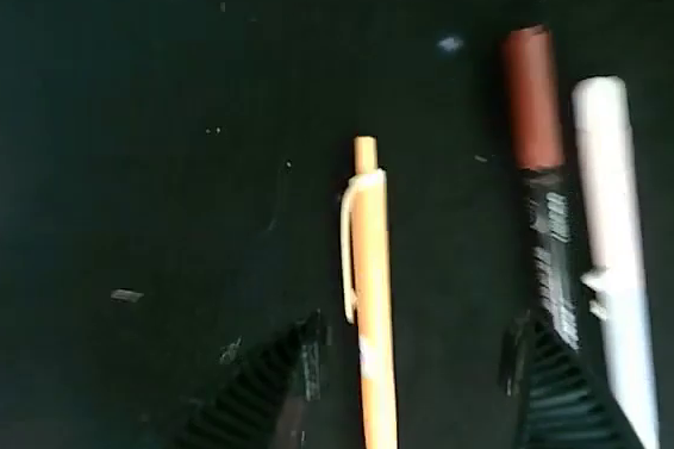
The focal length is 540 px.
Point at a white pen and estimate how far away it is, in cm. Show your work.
Location: (603, 128)
Endpoints: (592, 272), (642, 267)
Apparent size = sqrt((642 - 592)**2 + (272 - 267)**2) = 50 px
Actual size ~ 1.7 cm
Distance from the camera = focal length * actual size / apparent size = 540 * 1.7 / 50 = 18.4 cm
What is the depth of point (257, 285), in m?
0.168
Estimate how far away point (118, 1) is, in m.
0.146
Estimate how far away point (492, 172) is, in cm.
16.9
